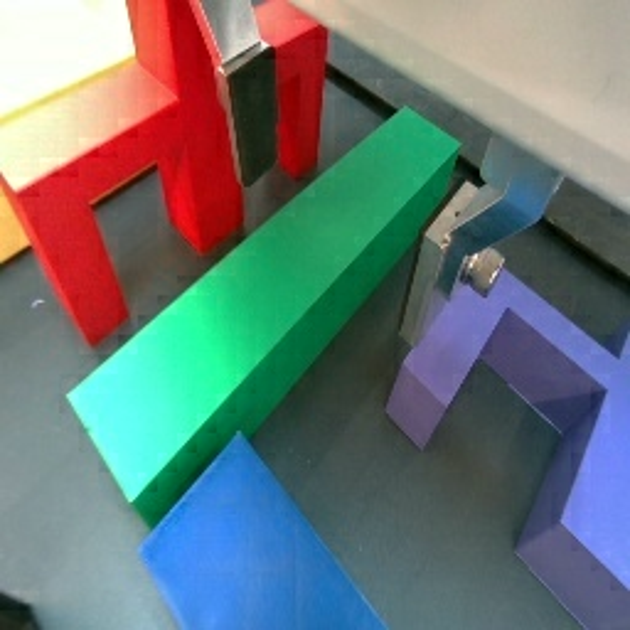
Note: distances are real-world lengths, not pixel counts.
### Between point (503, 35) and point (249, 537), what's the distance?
0.103 m.

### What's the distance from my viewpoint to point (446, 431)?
0.167 m.

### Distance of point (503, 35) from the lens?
0.057 m.

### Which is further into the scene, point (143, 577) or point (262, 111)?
Point (262, 111).

